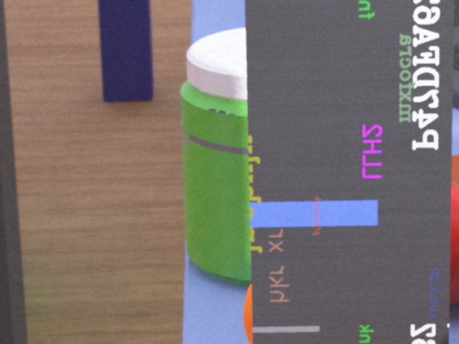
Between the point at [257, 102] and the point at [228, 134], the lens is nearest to the point at [257, 102].
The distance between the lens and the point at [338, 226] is 671 mm.
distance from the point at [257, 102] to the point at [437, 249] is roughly 85 mm
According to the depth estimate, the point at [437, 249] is 673 mm from the camera.
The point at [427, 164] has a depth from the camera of 662 mm.
